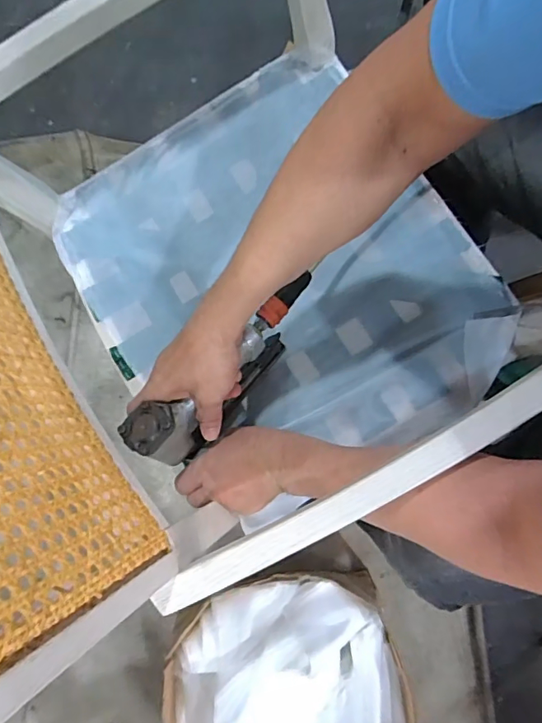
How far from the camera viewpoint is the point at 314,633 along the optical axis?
2.282 ft

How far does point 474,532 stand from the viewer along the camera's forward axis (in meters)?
0.379

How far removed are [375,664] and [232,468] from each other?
0.457 m

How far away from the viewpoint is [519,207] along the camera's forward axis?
0.584 m

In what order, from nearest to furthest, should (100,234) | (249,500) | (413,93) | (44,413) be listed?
(413,93) < (44,413) < (249,500) < (100,234)

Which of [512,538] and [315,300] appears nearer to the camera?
[512,538]

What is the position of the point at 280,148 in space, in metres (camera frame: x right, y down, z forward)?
(0.013, -0.284, 0.646)

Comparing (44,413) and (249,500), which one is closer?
(44,413)

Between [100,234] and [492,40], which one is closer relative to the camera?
[492,40]

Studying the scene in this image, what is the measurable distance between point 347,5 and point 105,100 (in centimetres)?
61.6

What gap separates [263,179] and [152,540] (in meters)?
0.470

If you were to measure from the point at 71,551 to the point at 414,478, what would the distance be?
0.257 meters

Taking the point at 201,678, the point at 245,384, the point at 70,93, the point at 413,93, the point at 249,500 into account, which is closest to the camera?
the point at 413,93

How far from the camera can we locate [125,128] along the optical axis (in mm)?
1231

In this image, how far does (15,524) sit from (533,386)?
38.8cm

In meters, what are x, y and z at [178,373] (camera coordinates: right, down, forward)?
(-0.087, 0.011, 0.455)

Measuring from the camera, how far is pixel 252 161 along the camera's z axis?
0.639m

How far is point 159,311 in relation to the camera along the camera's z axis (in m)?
0.624

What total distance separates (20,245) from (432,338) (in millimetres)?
936

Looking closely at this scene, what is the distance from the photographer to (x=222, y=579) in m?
0.384

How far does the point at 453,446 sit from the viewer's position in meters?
0.391

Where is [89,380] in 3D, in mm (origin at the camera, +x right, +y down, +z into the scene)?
(-395, 40, 1053)

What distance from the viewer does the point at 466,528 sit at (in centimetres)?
38.4
